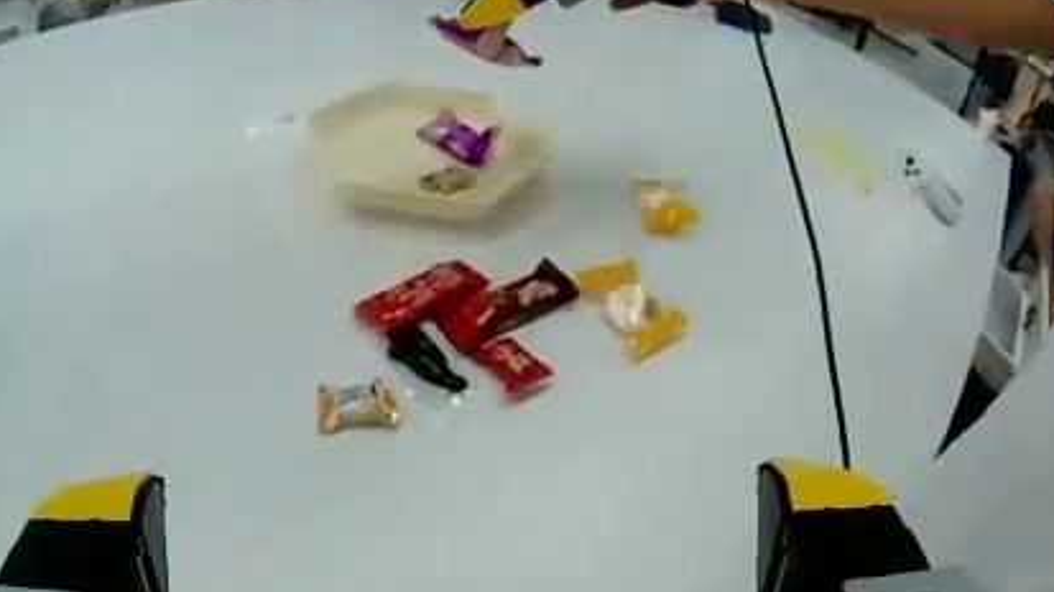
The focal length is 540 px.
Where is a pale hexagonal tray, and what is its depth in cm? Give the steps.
Pixel: (366, 133)
Edge pixels: (312, 135), (545, 168)
Size in pixels = sqrt((545 - 312)^2 + (168 - 135)^2) = 235 px
True size ≈ 20.6 cm
Depth = focal length * true size / size in pixels = 540 * 20.6 / 235 = 47.3 cm
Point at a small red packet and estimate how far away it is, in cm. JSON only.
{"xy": [445, 284], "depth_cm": 33.9}
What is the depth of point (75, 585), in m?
0.053
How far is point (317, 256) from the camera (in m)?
0.368
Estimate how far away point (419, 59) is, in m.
0.684
